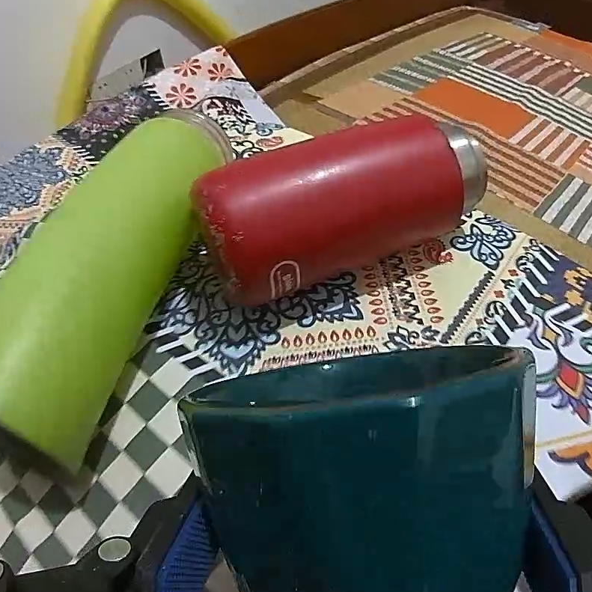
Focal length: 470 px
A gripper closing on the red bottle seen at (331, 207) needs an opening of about 5.9 cm.
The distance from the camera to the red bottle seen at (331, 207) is 17.2 cm.
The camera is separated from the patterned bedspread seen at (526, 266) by 22.1 cm.
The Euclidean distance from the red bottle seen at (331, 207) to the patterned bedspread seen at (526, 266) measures 10.6 cm.
